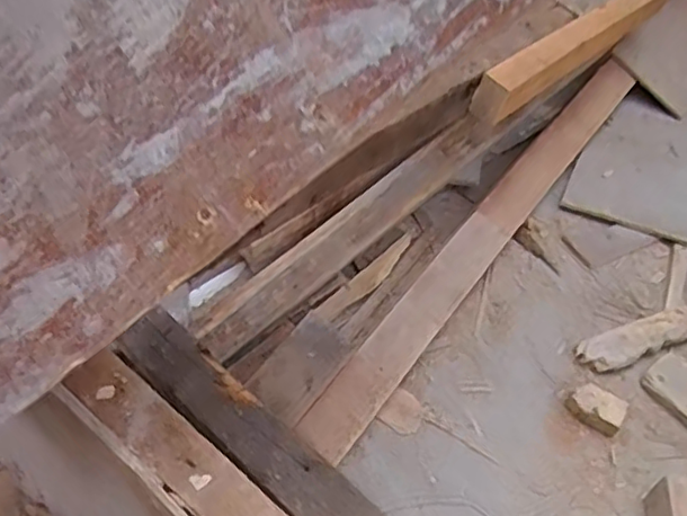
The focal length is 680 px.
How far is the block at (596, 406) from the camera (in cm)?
74.7
